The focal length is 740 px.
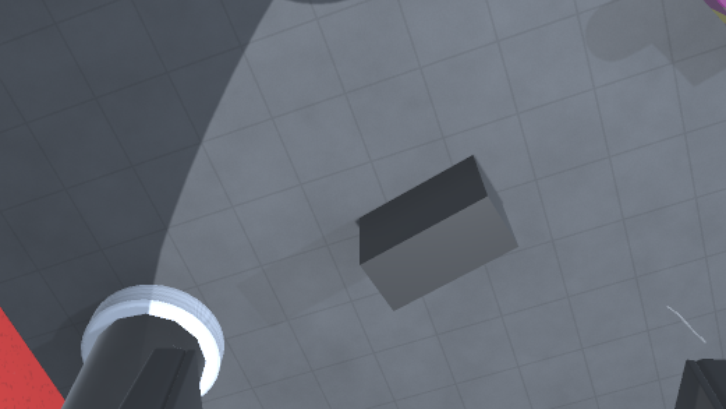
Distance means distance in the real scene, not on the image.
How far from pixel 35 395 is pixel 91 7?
38.0 centimetres

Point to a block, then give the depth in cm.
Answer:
(434, 233), 39.9 cm

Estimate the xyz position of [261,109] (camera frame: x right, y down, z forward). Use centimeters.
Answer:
(-5.9, -5.5, 42.4)

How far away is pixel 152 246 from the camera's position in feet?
1.526

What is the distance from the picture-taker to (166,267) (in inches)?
18.59

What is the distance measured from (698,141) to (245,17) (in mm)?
273

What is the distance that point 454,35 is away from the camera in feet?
1.331

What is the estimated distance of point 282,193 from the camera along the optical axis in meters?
0.449

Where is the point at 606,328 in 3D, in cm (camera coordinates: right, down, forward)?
(16.4, 8.4, 49.7)

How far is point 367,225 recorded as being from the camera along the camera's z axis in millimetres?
442

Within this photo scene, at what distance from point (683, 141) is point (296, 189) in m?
0.233

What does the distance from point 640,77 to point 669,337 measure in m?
0.189

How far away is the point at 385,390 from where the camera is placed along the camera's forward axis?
0.520m

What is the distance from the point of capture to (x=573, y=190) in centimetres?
45.0

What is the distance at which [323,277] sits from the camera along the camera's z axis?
477mm
